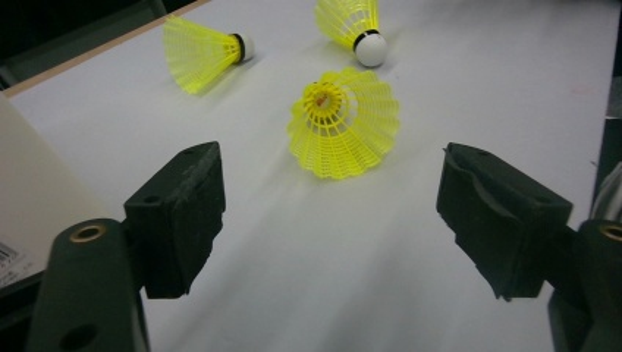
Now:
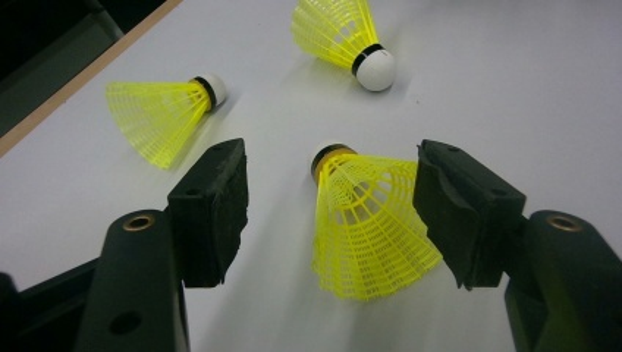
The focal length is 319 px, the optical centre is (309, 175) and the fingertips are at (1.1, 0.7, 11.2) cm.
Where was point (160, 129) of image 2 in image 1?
[196, 67]
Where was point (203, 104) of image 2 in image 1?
[233, 55]
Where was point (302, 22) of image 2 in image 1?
[324, 6]
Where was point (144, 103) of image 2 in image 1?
[190, 43]
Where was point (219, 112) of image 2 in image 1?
[244, 65]
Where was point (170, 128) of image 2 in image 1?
[204, 68]
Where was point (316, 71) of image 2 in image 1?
[328, 49]
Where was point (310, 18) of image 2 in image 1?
[329, 3]
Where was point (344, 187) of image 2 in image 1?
[323, 110]
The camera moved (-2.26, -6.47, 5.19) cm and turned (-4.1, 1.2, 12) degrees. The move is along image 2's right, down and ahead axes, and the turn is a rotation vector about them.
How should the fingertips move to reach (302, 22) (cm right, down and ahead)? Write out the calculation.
In image 1: (324, 6)
Lens distortion: small
Corrected for the turn = (324, 6) rotated by (4.1, -1.2, -12) degrees = (278, -23)
Parallax in y = -23 − 22 = -45 px
Pixels from centre = -23 − 175 = -198 px
Depth = (focal length × move down − pixels from centre × move ahead) ÷ parallax = (319 × (-6.47) − (-198) × 5.19) ÷ (-45) = (-2063.93 − (-1027.62)) ÷ (-45) = -1036.31 ÷ (-45) = 23.0 cm
Right of the camera = (x − centre x) × depth ÷ focal length = (302 − 309) × 23.0 ÷ 319 = -0.5 cm
Down from the camera = (y − centre y) × depth ÷ focal length = (22 − 175) × 23.0 ÷ 319 = -11.0 cm
From the fingertips = (right, down, depth) − fingertips = (-0.5, -11.0, 23.0) − (1.1, 0.7, 11.2) = (-1.6, -11.7, 11.8) cm
Would closing now pinch that exact spot? no
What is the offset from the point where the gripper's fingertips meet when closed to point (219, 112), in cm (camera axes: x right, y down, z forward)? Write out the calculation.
In image 1: (244, 65)
Lens distortion: small
Corrected for the turn = (244, 65) rotated by (4.1, -1.2, -12) degrees = (211, 56)
Parallax in y = 56 − 112 = -56 px
Pixels from centre = 56 − 175 = -119 px
Depth = (focal length × move down − pixels from centre × move ahead) ÷ parallax = (319 × (-6.47) − (-119) × 5.19) ÷ (-56) = (-2063.93 − (-617.61)) ÷ (-56) = -1446.32 ÷ (-56) = 25.8 cm
Right of the camera = (x − centre x) × depth ÷ focal length = (219 − 309) × 25.8 ÷ 319 = -7.3 cm
Down from the camera = (y − centre y) × depth ÷ focal length = (112 − 175) × 25.8 ÷ 319 = -5.1 cm
From the fingertips = (right, down, depth) − fingertips = (-7.3, -5.1, 25.8) − (1.1, 0.7, 11.2) = (-8.4, -5.8, 14.6) cm
Would closing now pinch that exact spot? no
